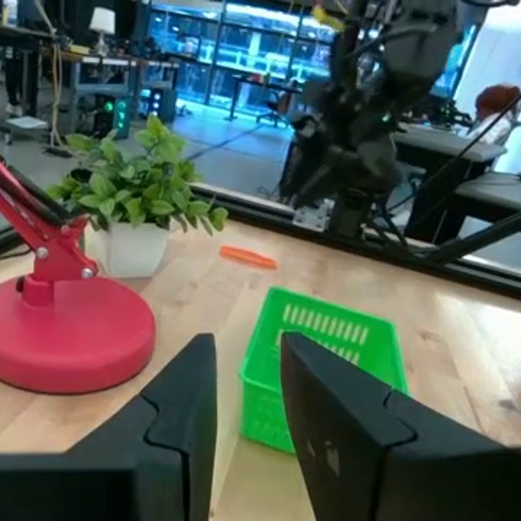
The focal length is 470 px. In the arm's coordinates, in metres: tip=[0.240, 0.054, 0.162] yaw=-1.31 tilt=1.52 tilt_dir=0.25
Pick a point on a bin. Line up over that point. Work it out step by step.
Bin: at (268, 388)
Going straight down, the gripper lands: below the image
Gap right in the image ≈ 0.055 m
Gap up in the image ≈ 0.148 m
Image right, in the arm's axes = (cos(yaw), sin(yaw)) = (cos(-1.31), sin(-1.31)) = (0.258, -0.966)
Image up, in the arm's axes = (-sin(yaw), cos(yaw)) = (0.966, 0.258)
Move = gap right · image right + gap up · image up = 0.055 · (0.258, -0.966) + 0.148 · (0.966, 0.258) = (0.157, -0.015) m
Target = tip + move = (0.240, 0.054) + (0.157, -0.015) = (0.397, 0.039) m
Distance to move = √(0.157² + (-0.015)²) = 0.158 m
Already lined up (within 0.02 m)? 0.158 ≥ 0.02, so no
